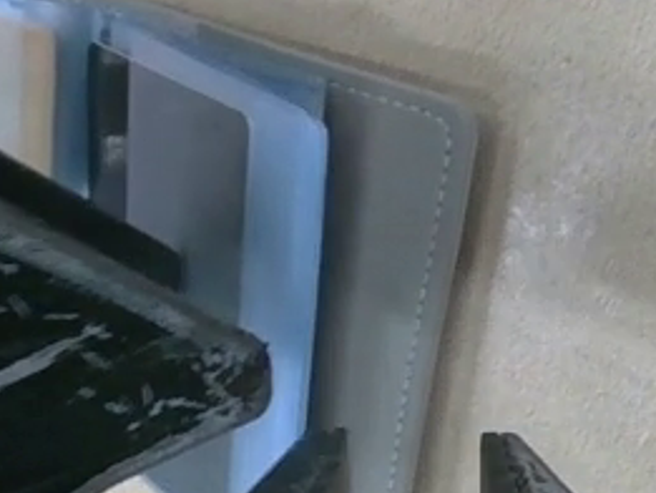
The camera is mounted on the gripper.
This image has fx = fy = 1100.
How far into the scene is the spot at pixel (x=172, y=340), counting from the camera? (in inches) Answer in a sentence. The distance between the lens and the spot at pixel (x=172, y=340) is 6.2 in.
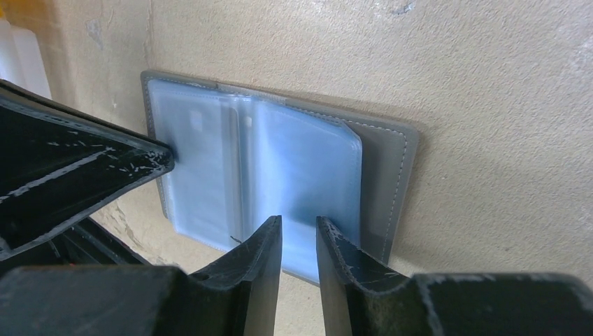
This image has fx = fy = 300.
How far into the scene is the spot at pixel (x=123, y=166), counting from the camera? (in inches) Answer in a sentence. The distance between the lens and the spot at pixel (x=123, y=166) is 6.0 in.
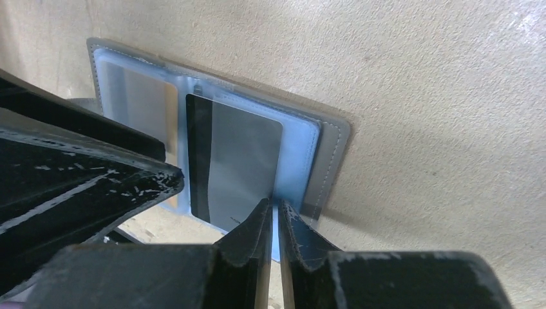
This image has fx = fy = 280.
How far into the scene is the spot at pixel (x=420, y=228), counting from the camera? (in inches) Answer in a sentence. The distance between the lens and the spot at pixel (x=420, y=228) is 5.2 in.
